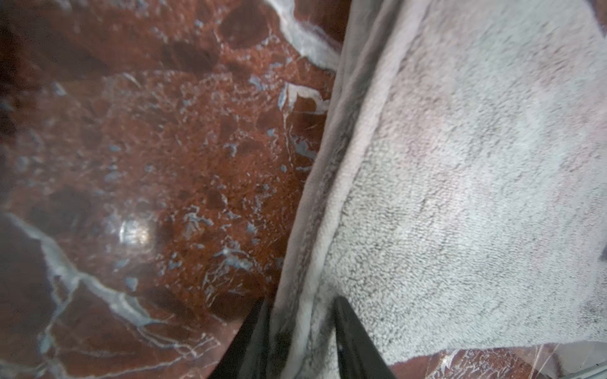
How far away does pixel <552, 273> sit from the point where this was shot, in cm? 15.4 centimeters
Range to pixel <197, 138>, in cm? 7.8 centimeters
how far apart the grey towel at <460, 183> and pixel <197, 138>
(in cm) 11.3 centimeters
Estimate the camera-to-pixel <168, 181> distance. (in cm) 7.7 centimeters
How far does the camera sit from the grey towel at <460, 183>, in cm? 9.7 centimeters
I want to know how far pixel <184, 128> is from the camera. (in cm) 7.5 centimeters
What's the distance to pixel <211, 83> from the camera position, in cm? 7.5 centimeters
